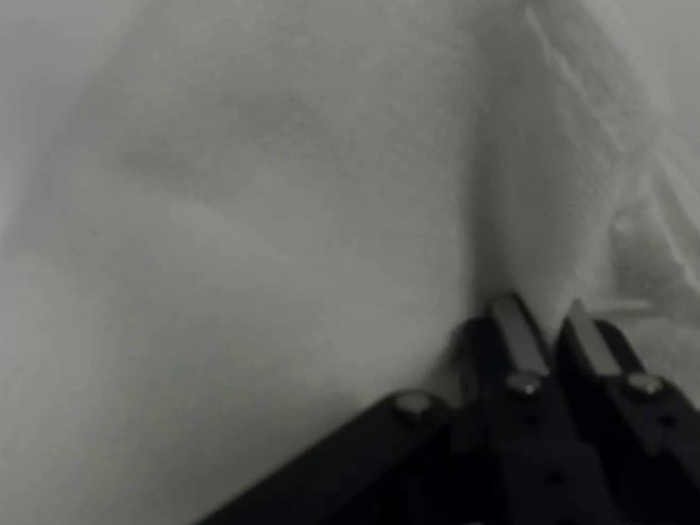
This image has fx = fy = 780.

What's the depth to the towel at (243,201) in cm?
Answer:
16.4
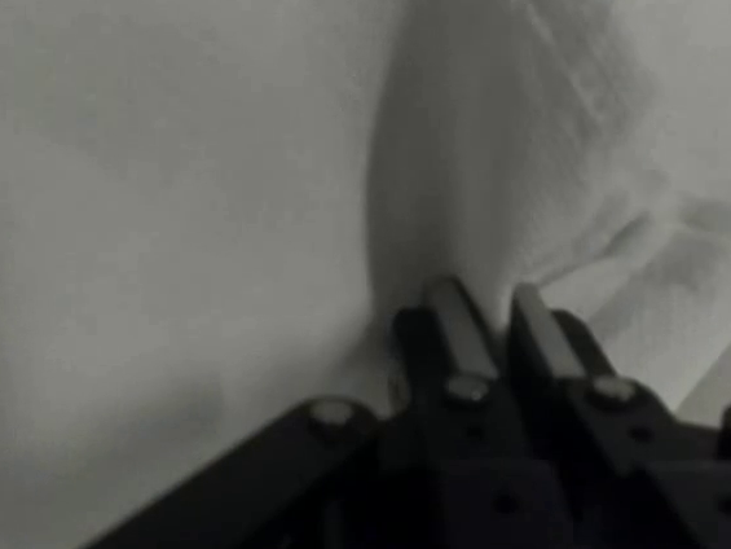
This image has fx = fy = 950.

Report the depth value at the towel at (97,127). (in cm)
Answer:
15.8
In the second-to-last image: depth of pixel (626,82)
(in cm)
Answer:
15.8
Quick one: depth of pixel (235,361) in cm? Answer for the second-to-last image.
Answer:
17.0
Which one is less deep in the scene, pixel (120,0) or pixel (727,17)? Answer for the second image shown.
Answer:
pixel (120,0)
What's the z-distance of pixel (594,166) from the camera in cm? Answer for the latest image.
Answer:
16.9
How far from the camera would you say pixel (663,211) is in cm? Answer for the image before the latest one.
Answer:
17.0
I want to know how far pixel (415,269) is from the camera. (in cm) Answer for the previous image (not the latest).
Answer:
16.8
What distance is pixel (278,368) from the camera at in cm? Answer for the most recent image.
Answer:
17.7
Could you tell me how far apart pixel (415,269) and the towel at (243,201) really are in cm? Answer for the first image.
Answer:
3.9
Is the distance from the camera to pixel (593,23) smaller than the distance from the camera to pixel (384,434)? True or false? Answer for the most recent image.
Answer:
false
